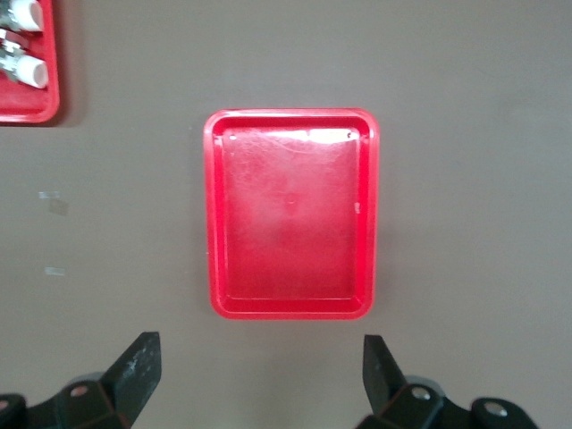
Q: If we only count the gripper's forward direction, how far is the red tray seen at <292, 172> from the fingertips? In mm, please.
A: Approximately 404 millimetres.
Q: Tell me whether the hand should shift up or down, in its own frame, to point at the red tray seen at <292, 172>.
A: Shift up.
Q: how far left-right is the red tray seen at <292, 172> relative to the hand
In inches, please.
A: My estimate is 0.9 inches right.
